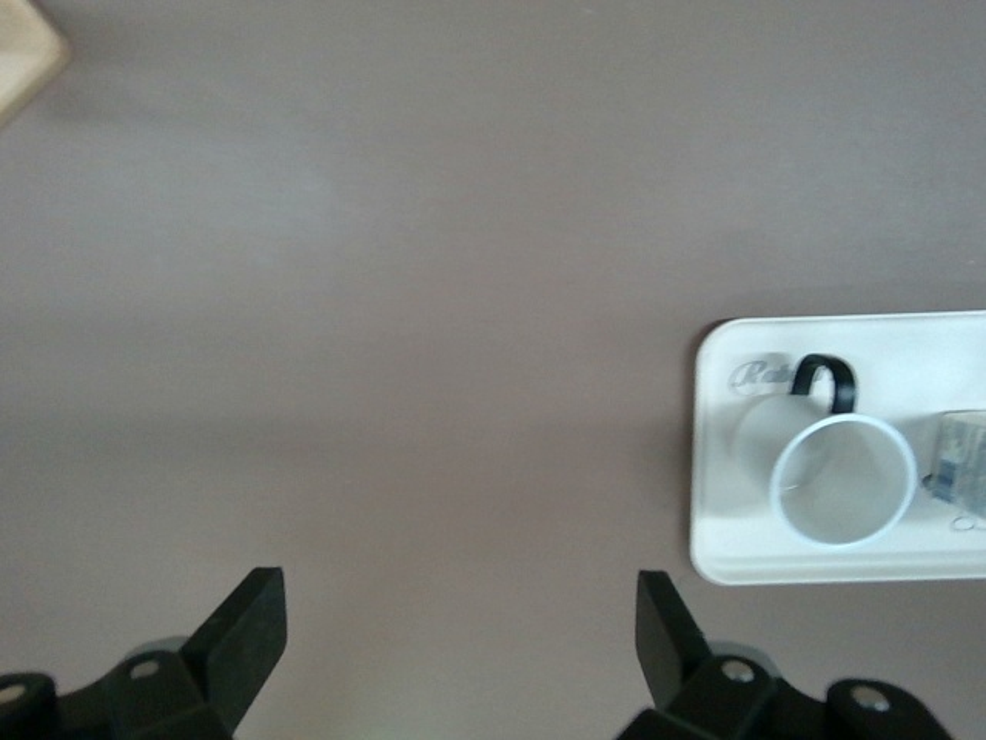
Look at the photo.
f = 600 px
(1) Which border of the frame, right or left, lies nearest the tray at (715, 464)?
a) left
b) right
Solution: b
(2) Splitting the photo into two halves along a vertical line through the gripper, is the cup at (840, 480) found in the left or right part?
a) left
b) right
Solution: b
